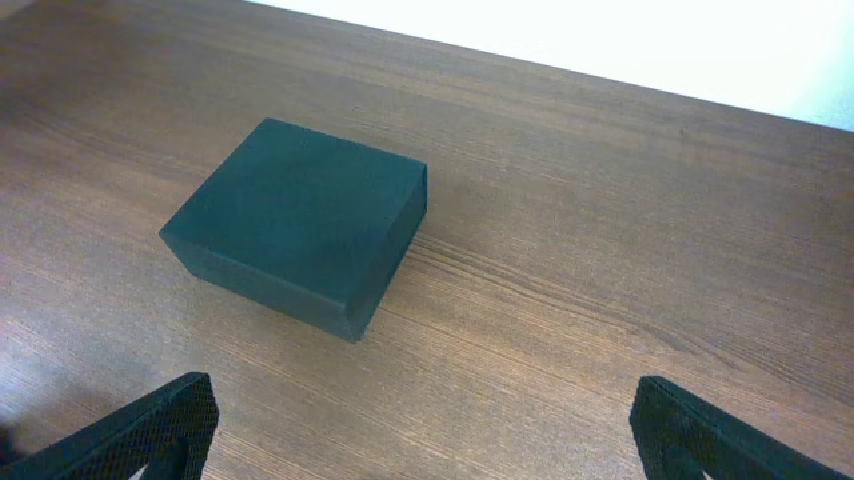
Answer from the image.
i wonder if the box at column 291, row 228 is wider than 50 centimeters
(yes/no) no
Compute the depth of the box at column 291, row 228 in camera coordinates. 41.0 centimeters
